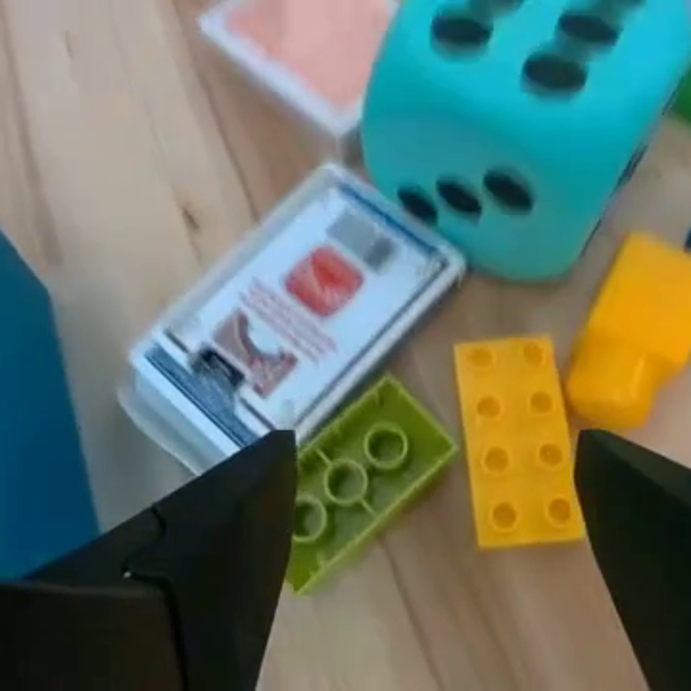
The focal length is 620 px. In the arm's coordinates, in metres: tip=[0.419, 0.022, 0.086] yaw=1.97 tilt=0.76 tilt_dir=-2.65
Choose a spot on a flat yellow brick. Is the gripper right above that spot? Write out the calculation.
Flat yellow brick: at (511, 432)
Where the gripper would land: (452, 531)
Offset right in the image ≈ 0.020 m
Offset up in the image ≈ 0.026 m
Image right, in the arm's axes = (cos(yaw), sin(yaw)) = (cos(1.97), sin(1.97)) = (-0.389, 0.921)
Image up, in the arm's axes = (-sin(yaw), cos(yaw)) = (-0.921, -0.389)
Move = offset right · image right + offset up · image up = 0.020 · (-0.389, 0.921) + 0.026 · (-0.921, -0.389) = (-0.032, 0.008) m
New position = tip + move = (0.419, 0.022) + (-0.032, 0.008) = (0.387, 0.030) m
Length of the move = √((-0.032)² + 0.008²) = 0.033 m
Lined up (within 0.02 m)? 0.033 ≥ 0.02, so no
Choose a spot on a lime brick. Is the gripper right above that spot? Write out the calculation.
Lime brick: at (369, 473)
Where the gripper would land: (452, 531)
Offset right in the image ≈ -0.024 m
Offset up in the image ≈ 0.015 m
Image right, in the arm's axes = (cos(yaw), sin(yaw)) = (cos(1.97), sin(1.97)) = (-0.389, 0.921)
Image up, in the arm's axes = (-sin(yaw), cos(yaw)) = (-0.921, -0.389)
Move = offset right · image right + offset up · image up = -0.024 · (-0.389, 0.921) + 0.015 · (-0.921, -0.389) = (-0.004, -0.028) m
New position = tip + move = (0.419, 0.022) + (-0.004, -0.028) = (0.415, -0.006) m
Length of the move = √((-0.004)² + (-0.028)²) = 0.028 m
Lined up (within 0.02 m)? 0.028 ≥ 0.02, so no
